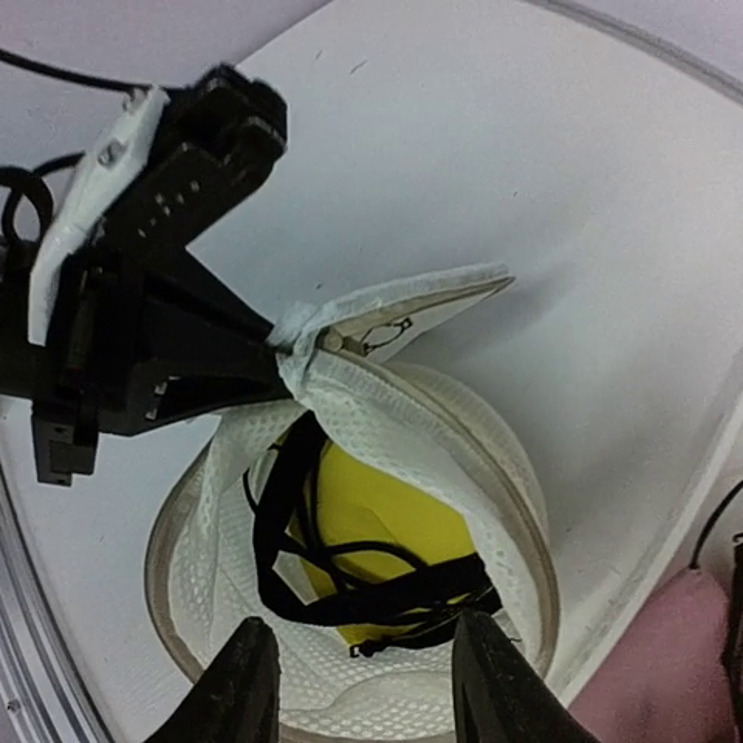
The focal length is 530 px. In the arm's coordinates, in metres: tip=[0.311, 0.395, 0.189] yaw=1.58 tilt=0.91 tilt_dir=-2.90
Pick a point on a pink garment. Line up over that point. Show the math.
Pink garment: at (658, 689)
Where the gripper would land: (469, 608)
Offset right in the image ≈ 0.095 m
Offset up in the image ≈ -0.051 m
Image right, in the arm's axes = (cos(yaw), sin(yaw)) = (cos(1.58), sin(1.58)) = (-0.009, 1.000)
Image up, in the arm's axes = (-sin(yaw), cos(yaw)) = (-1.000, -0.009)
Move = offset right * image right + offset up * image up = 0.095 * (-0.009, 1.000) + (-0.051) * (-1.000, -0.009) = (0.050, 0.095) m
Goal = tip + move = (0.311, 0.395) + (0.050, 0.095) = (0.361, 0.490) m
Length of the move = sqrt(0.050^2 + 0.095^2) = 0.107 m
Already lined up (within 0.02 m)? 0.107 >= 0.02, so no
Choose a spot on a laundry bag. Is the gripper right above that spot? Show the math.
Laundry bag: at (403, 418)
Where the gripper would land: (469, 608)
Offset right in the image ≈ -0.006 m
Offset up in the image ≈ 0.068 m
Image right, in the arm's axes = (cos(yaw), sin(yaw)) = (cos(1.58), sin(1.58)) = (-0.009, 1.000)
Image up, in the arm's axes = (-sin(yaw), cos(yaw)) = (-1.000, -0.009)
Move = offset right * image right + offset up * image up = -0.006 * (-0.009, 1.000) + 0.068 * (-1.000, -0.009) = (-0.068, -0.007) m
Goal = tip + move = (0.311, 0.395) + (-0.068, -0.007) = (0.243, 0.388) m
Length of the move = sqrt((-0.068)^2 + (-0.007)^2) = 0.068 m
Lined up (within 0.02 m)? 0.068 >= 0.02, so no
